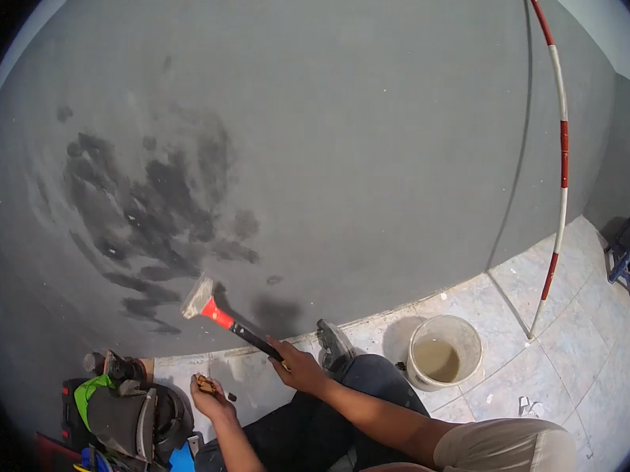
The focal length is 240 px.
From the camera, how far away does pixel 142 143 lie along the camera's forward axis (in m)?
0.314

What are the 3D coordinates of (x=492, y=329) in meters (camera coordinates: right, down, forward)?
(0.628, 0.342, 0.645)

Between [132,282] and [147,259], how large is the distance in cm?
13.6

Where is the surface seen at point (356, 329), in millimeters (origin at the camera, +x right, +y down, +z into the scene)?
(138, 322, 780)

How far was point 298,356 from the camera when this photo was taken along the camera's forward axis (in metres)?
0.463

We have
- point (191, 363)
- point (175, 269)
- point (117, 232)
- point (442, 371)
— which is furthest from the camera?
point (191, 363)

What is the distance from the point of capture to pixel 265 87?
317 millimetres

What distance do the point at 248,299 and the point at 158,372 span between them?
591mm

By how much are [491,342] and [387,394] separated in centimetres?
49.4

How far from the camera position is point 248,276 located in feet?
1.859

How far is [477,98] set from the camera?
37.5 centimetres

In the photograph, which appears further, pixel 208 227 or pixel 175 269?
pixel 175 269

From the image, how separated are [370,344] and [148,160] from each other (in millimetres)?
788

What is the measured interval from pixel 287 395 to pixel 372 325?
15.01 inches

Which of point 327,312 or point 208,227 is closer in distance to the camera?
point 208,227

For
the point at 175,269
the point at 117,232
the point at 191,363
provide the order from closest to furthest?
the point at 117,232 → the point at 175,269 → the point at 191,363

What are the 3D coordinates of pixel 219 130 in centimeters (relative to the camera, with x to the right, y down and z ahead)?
(-15.7, -17.0, 34.2)

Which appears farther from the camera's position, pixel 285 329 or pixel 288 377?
pixel 285 329

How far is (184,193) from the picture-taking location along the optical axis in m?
0.396

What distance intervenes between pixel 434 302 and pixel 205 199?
0.815 meters

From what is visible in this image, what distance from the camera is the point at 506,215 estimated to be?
2.131 feet

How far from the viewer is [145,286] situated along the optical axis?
0.531m

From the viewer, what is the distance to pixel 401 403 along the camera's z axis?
1.340ft
